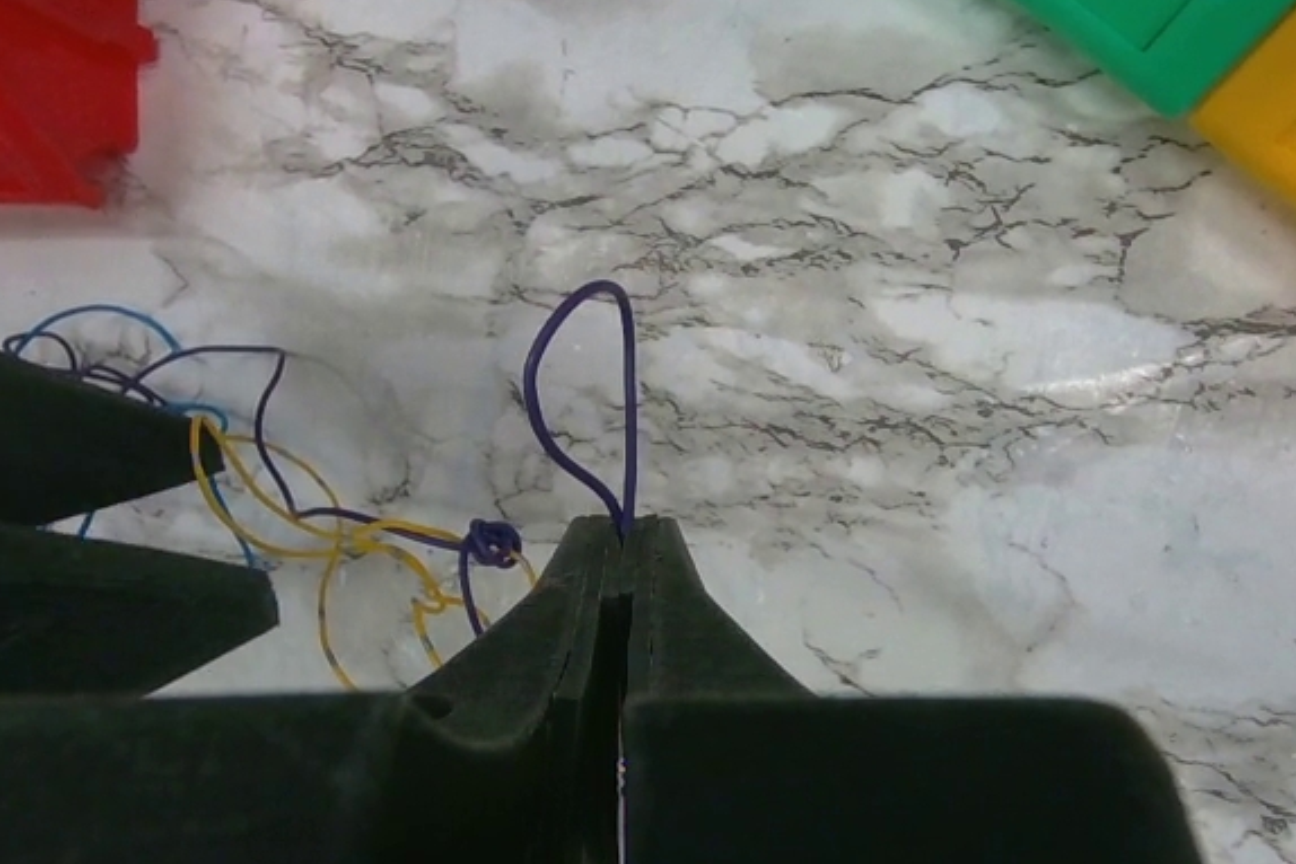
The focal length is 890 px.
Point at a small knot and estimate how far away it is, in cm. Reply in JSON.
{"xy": [495, 547], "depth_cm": 25.9}
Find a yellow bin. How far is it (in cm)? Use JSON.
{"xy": [1294, 113], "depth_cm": 17.7}
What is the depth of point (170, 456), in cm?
20.3
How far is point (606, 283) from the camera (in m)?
0.25
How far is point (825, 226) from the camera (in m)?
0.24
